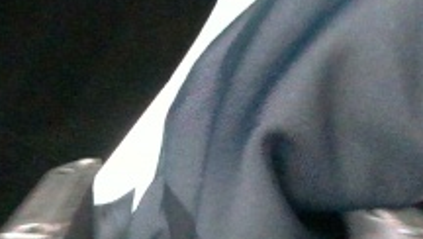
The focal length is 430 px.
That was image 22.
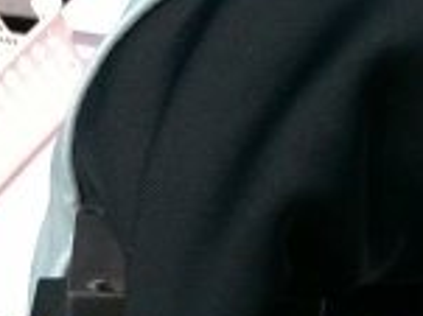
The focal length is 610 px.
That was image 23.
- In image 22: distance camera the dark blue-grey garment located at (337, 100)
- approximately 8.9 centimetres
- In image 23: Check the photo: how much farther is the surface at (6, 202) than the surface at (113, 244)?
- approximately 33.3 centimetres
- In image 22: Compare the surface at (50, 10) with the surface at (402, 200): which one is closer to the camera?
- the surface at (402, 200)
